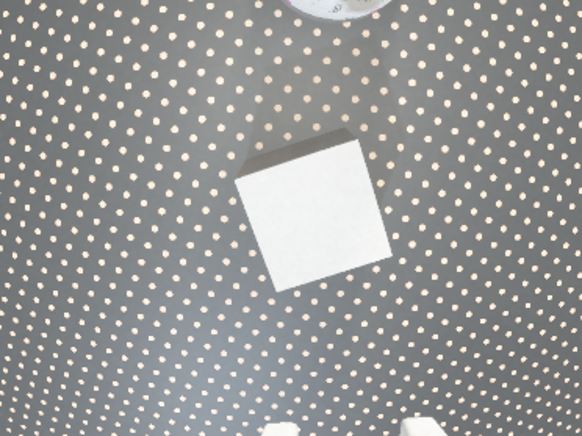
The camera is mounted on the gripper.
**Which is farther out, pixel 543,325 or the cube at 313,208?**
pixel 543,325

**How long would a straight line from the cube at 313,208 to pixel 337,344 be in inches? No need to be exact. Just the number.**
4

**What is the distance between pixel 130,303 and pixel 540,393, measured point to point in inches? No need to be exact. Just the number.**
9

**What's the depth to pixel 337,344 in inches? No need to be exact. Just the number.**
9

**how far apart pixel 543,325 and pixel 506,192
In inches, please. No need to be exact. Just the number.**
3

